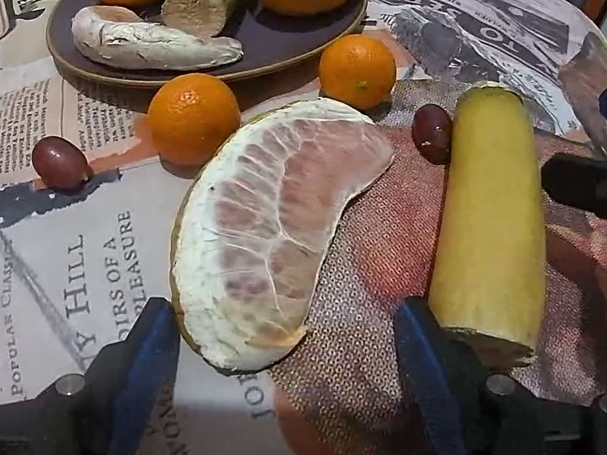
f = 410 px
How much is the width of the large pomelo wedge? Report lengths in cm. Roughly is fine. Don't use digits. Five centimetres.
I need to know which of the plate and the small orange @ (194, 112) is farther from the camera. The plate.
